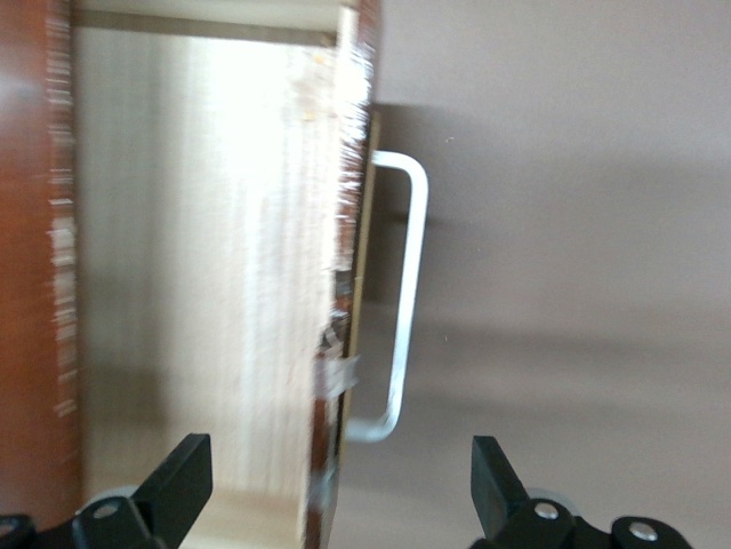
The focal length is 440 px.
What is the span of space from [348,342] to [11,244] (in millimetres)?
165

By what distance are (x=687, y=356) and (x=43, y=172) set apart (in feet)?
1.54

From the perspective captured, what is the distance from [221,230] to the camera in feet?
0.93

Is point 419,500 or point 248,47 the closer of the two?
point 248,47

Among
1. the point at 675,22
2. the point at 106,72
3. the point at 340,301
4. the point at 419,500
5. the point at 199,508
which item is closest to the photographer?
the point at 199,508

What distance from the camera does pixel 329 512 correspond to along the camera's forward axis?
0.24 metres

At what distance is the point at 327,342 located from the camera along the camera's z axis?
0.736 feet

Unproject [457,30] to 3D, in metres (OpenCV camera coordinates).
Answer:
(0.072, -0.204, 0.360)

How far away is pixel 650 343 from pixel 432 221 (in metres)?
0.22

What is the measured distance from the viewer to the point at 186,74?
0.868ft

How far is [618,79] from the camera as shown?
352mm

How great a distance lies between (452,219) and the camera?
0.38m

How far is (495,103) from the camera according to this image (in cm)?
36.5

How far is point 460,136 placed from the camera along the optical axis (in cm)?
37.2

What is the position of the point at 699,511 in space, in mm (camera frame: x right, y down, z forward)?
(298, 209, 397)

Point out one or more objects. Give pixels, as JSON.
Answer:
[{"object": "white handle", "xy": [407, 297]}]

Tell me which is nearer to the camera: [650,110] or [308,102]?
[308,102]

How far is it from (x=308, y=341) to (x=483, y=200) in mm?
195
